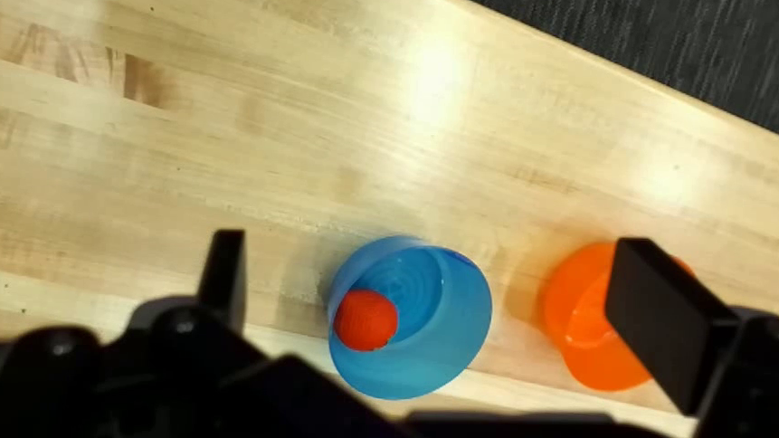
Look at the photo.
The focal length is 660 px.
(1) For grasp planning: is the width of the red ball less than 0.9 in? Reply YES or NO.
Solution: NO
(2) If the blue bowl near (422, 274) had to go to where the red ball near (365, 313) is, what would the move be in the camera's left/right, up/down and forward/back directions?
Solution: 1.8 in left, then 0.8 in down, then 1.8 in back
